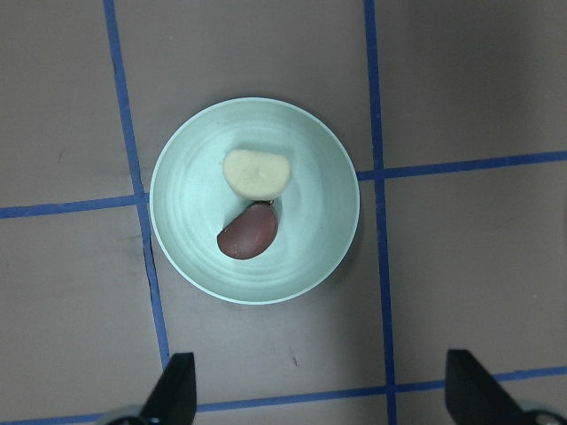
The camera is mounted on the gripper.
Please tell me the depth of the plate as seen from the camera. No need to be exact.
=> about 41 centimeters
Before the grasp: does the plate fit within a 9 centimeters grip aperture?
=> no
